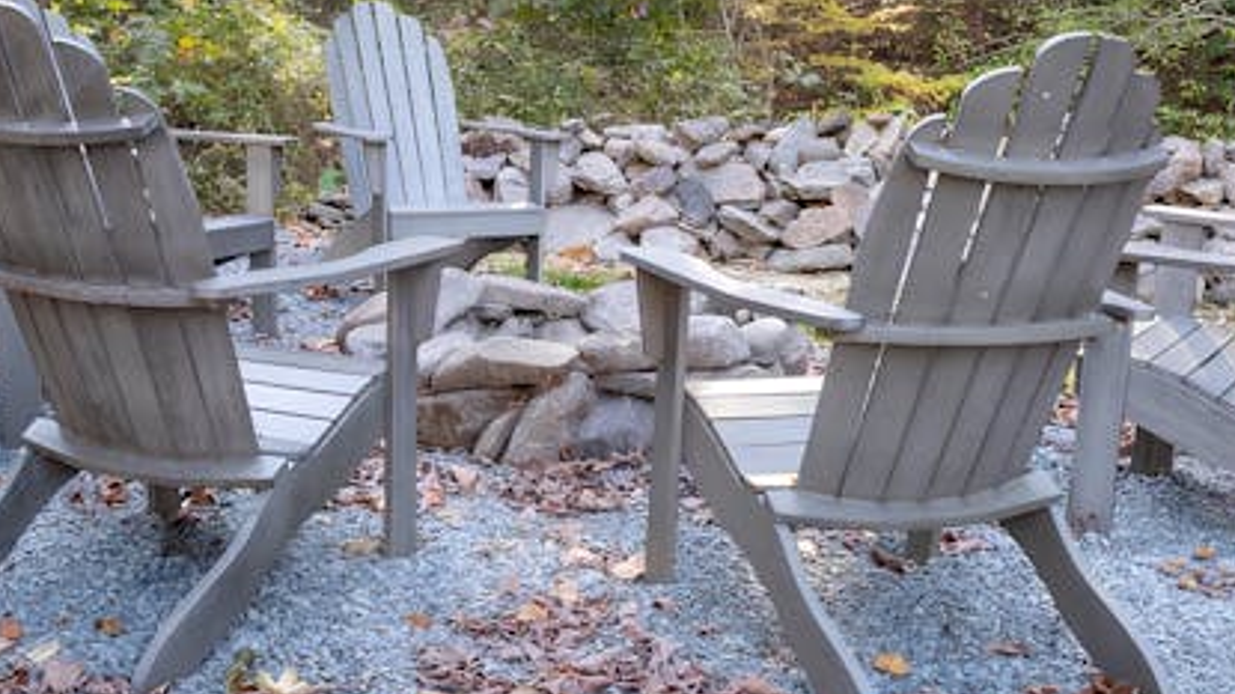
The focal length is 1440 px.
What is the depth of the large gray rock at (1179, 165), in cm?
549.6
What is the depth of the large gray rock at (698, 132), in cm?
600.8
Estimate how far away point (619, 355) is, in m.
3.064
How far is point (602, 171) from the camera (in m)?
5.734
